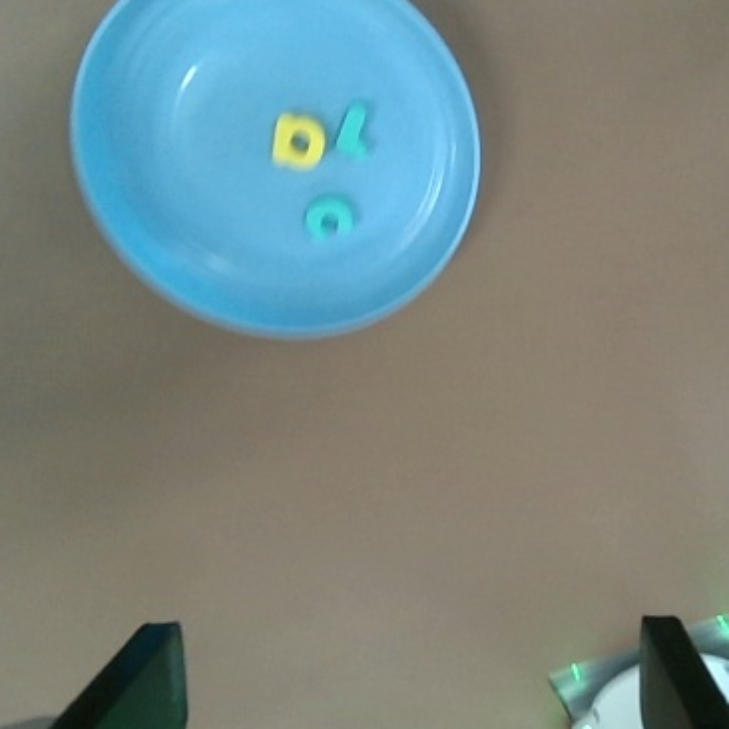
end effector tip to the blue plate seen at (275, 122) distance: 0.300m
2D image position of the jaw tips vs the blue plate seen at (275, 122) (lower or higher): lower
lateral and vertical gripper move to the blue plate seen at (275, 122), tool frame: left: 0.087m; up: 0.155m
